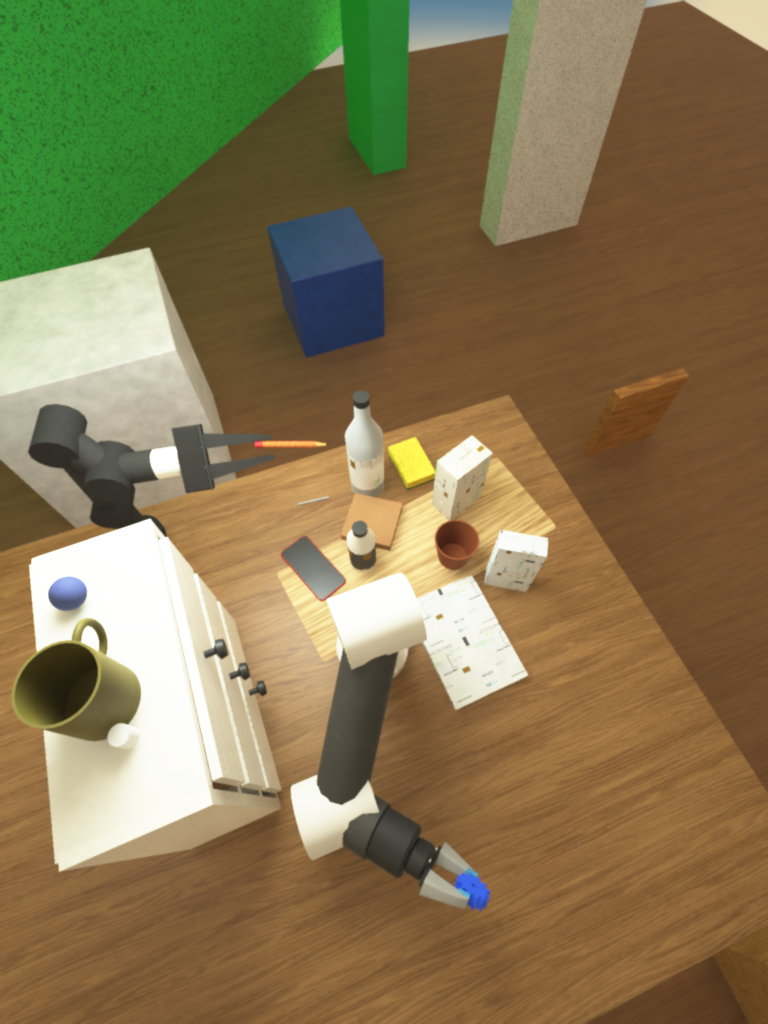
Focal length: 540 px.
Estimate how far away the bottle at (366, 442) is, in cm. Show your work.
Physical size ≈ 7.1 cm
Endpoints: (346, 444), (382, 442)
Apparent size = sqrt((382 - 346)^2 + (444 - 442)^2) = 36 px
Depth = focal length * physical size / apparent size = 540 * 7.1 / 36 = 106.5 cm
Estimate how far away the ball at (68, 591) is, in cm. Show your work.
Physical size ≈ 4.1 cm
Endpoints: (68, 576), (68, 610)
Apparent size = 610 - 576 = 34 px
Depth = focal length * physical size / apparent size = 540 * 4.1 / 34 = 65.1 cm
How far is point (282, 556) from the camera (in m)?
1.140
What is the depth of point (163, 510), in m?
1.210
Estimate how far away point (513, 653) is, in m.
1.027
